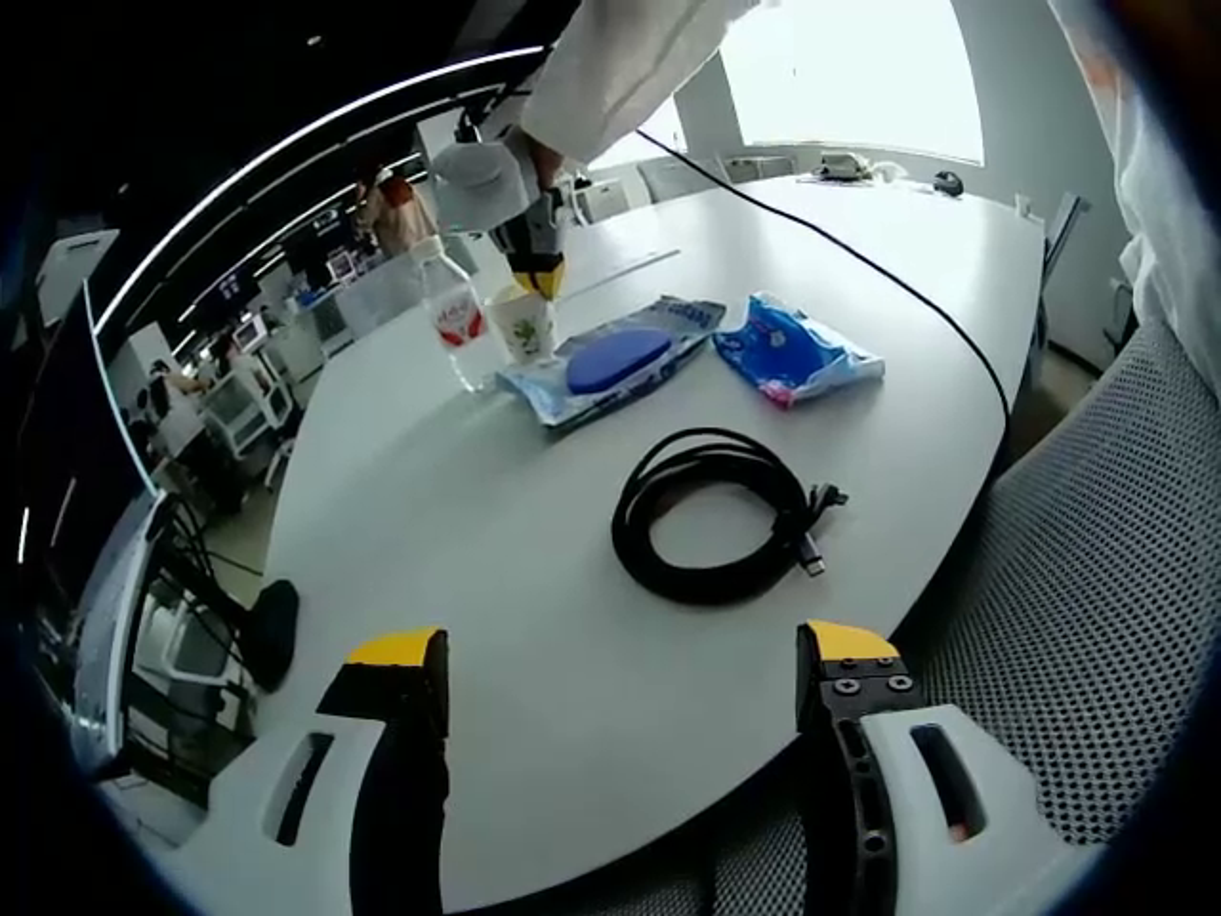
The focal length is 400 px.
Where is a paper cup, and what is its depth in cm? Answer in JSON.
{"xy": [523, 315], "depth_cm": 38.8}
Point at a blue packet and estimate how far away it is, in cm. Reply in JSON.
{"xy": [783, 352], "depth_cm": 31.4}
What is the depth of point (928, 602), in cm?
14.8
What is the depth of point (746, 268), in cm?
51.2
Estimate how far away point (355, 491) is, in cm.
34.9
